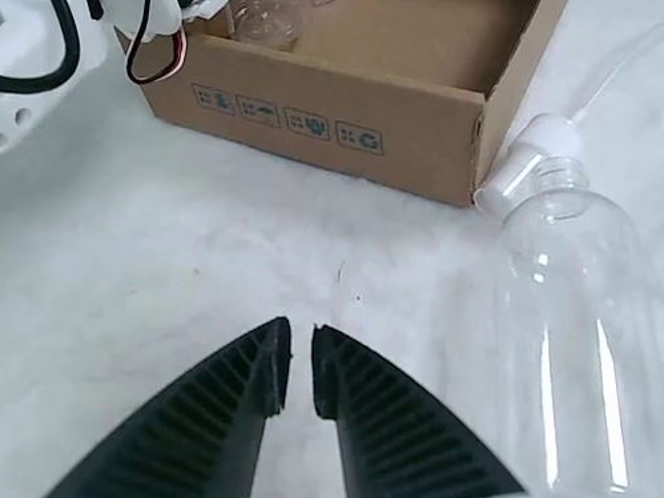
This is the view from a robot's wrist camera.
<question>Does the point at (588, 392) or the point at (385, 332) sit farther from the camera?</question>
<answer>the point at (385, 332)</answer>
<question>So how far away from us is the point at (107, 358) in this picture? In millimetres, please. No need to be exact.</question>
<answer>236 mm</answer>
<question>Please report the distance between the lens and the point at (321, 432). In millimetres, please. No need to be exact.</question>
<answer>210 mm</answer>
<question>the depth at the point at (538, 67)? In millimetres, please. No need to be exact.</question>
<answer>313 mm</answer>
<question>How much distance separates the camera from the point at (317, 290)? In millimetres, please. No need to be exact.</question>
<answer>239 mm</answer>
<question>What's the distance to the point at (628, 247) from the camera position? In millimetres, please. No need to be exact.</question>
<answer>221 mm</answer>
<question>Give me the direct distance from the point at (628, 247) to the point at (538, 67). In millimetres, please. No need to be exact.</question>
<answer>131 mm</answer>
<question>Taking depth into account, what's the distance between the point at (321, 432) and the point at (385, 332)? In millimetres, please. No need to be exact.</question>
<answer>44 mm</answer>
